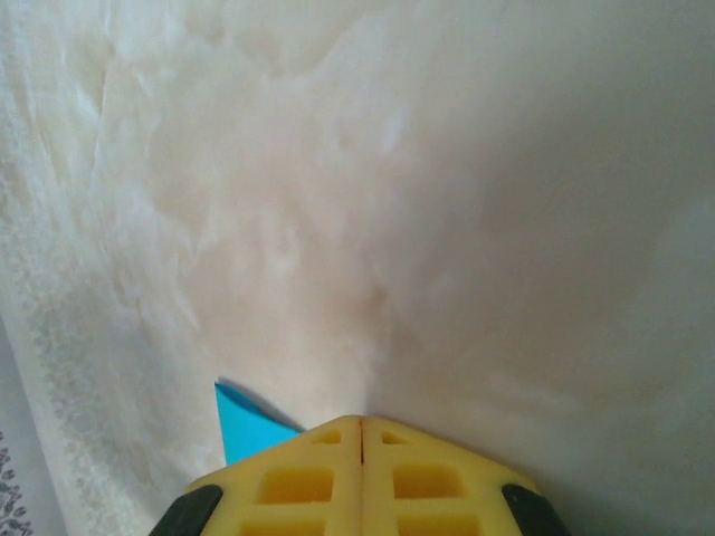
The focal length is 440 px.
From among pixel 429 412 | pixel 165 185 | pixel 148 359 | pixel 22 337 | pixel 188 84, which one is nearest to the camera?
pixel 429 412

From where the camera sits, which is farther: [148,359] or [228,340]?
[148,359]

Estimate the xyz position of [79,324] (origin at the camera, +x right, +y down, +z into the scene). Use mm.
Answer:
(-172, 32, 270)

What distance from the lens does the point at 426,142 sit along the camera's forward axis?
68 millimetres

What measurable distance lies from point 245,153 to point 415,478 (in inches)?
3.08

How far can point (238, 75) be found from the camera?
98 millimetres

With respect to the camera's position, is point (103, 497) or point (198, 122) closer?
point (198, 122)

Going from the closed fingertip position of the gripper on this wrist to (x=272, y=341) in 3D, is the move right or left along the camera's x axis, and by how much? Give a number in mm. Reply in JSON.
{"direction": "left", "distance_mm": 23}

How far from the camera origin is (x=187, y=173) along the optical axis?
0.126 metres

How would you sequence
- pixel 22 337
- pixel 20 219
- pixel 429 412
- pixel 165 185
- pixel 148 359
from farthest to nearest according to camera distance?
1. pixel 22 337
2. pixel 20 219
3. pixel 148 359
4. pixel 165 185
5. pixel 429 412

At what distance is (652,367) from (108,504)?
410mm

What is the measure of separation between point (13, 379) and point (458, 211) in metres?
0.800

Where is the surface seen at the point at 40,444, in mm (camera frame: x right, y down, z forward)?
(-478, 260, 656)

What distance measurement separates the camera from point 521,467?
0.228 ft

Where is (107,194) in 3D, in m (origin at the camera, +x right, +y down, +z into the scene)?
(-0.102, -0.032, 0.179)

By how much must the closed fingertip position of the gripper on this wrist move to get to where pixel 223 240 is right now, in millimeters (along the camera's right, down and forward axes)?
(-37, -44, 26)

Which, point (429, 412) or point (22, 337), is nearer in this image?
point (429, 412)

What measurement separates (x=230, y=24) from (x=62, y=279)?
0.816ft

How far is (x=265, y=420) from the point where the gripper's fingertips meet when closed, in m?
0.039

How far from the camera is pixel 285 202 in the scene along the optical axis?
3.80 inches

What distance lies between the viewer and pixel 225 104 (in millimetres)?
105

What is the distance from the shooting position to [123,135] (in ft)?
0.502

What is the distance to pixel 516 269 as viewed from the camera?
0.205 ft

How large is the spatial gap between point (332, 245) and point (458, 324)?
31 millimetres

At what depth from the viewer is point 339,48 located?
76 millimetres

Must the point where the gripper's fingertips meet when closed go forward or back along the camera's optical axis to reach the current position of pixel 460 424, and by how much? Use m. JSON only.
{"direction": "back", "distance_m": 0.017}

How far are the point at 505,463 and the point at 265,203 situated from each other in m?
0.072
